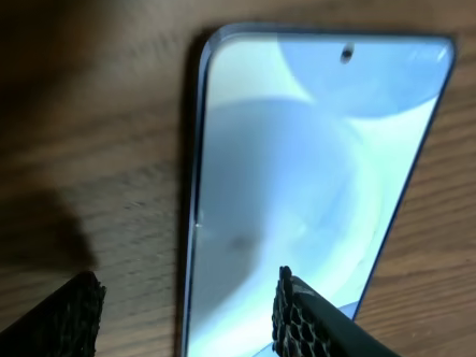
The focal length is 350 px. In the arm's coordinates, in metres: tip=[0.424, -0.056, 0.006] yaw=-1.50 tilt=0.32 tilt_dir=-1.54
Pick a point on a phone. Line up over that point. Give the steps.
Phone: pixel (316, 98)
Spot straight below the gripper: (174, 256)
Error right in the picture ≈ 0.035 m
Error up in the picture ≈ 0.050 m
Picture right, in the arm's axes = (cos(yaw), sin(yaw)) = (cos(-1.50), sin(-1.50)) = (0.071, -0.997)
Picture up, in the arm's axes = (-sin(yaw), cos(yaw)) = (0.997, 0.071)
Move = error right × picture right + error up × picture up = 0.035 × (0.071, -0.997) + 0.050 × (0.997, 0.071) = (0.052, -0.031) m
Target = tip + move = (0.424, -0.056) + (0.052, -0.031) = (0.476, -0.087) m
Distance to move = √(0.052² + (-0.031)²) = 0.061 m
Lined up already (within 0.02 m)? 0.061 ≥ 0.02, so no
